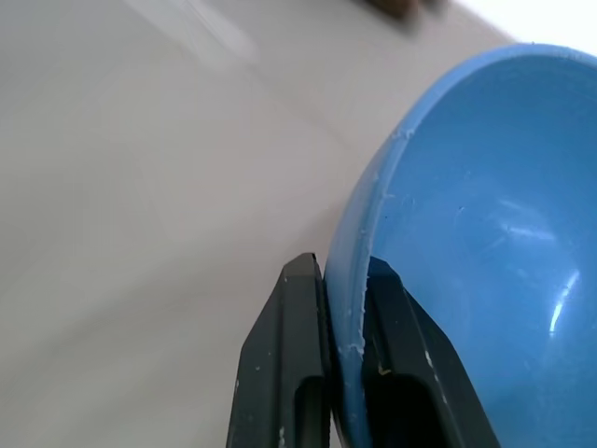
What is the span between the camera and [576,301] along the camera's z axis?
145 millimetres

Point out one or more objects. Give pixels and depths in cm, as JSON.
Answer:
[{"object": "blue bowl", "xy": [485, 243], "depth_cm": 13.5}]

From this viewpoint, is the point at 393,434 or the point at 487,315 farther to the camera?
the point at 487,315

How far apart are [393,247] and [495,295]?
0.172 ft

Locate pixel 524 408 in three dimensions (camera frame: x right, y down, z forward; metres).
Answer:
(0.086, 0.069, 0.135)

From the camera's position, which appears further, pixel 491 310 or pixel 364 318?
pixel 491 310

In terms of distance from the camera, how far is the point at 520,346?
141 millimetres

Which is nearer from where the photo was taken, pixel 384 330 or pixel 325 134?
pixel 384 330

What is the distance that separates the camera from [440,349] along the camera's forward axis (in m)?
0.061

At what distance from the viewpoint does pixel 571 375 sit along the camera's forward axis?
0.462ft

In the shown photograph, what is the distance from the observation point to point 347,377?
0.199 feet

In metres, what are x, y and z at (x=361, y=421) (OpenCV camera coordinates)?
(0.011, 0.032, 0.059)

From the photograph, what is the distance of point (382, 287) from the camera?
0.226 feet

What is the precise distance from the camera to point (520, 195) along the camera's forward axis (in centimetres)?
13.5

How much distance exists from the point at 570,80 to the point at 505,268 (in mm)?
76

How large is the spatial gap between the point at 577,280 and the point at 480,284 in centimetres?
4.4

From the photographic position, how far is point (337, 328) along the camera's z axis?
65 millimetres
